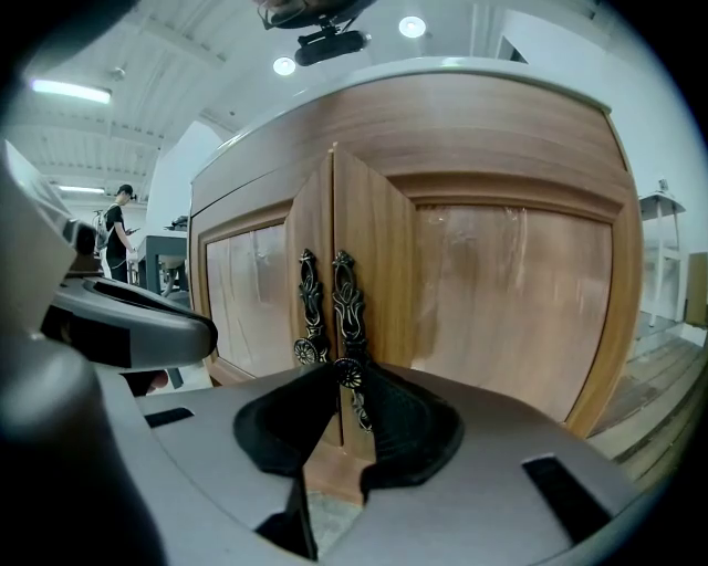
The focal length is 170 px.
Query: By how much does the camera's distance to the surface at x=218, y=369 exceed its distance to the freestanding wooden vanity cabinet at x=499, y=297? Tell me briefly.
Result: 11.1 centimeters.
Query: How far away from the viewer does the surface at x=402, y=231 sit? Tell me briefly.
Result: Close to 10.5 centimeters.
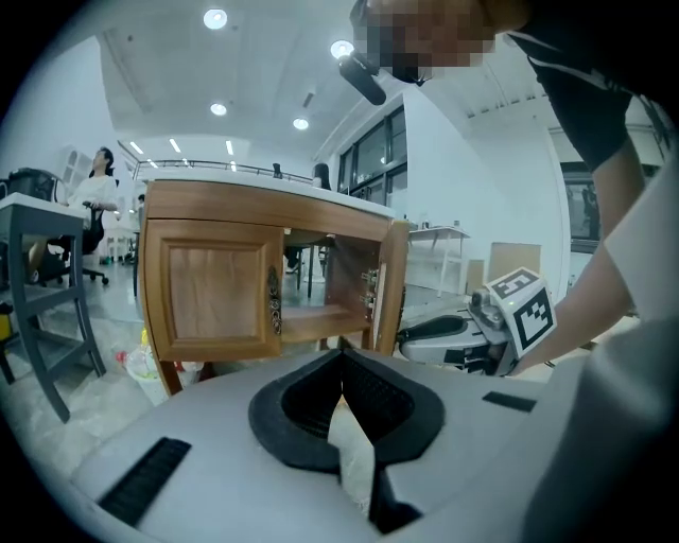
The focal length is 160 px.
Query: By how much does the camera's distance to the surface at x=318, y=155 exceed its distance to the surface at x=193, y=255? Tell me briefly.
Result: 535.7 centimeters.
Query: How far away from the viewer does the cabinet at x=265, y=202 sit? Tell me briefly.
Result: Close to 28.6 centimeters.
